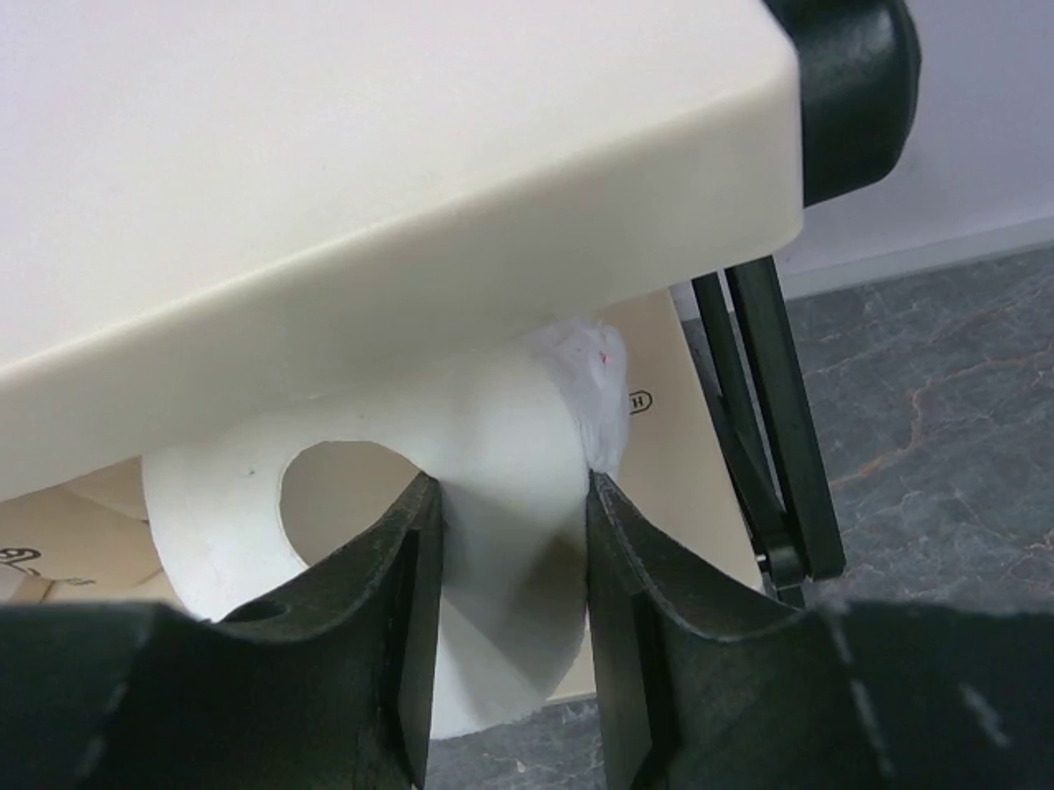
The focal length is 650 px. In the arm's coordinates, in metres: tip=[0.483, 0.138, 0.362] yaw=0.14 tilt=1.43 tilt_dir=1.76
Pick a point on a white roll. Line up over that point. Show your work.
White roll: at (485, 420)
Where the gripper would land: (515, 486)
Offset right in the image ≈ 0.001 m
Offset up in the image ≈ 0.005 m
Image right, in the arm's axes = (cos(yaw), sin(yaw)) = (cos(0.14), sin(0.14)) = (0.990, 0.140)
Image up, in the arm's axes = (-sin(yaw), cos(yaw)) = (-0.140, 0.990)
Move = offset right · image right + offset up · image up = 0.001 · (0.990, 0.140) + 0.005 · (-0.140, 0.990) = (0.000, 0.005) m
New position = tip + move = (0.483, 0.138) + (0.000, 0.005) = (0.483, 0.143) m
Length of the move = √(0.000² + 0.005²) = 0.005 m
Lined up before moving (within 0.02 m)? 0.005 < 0.02, so yes
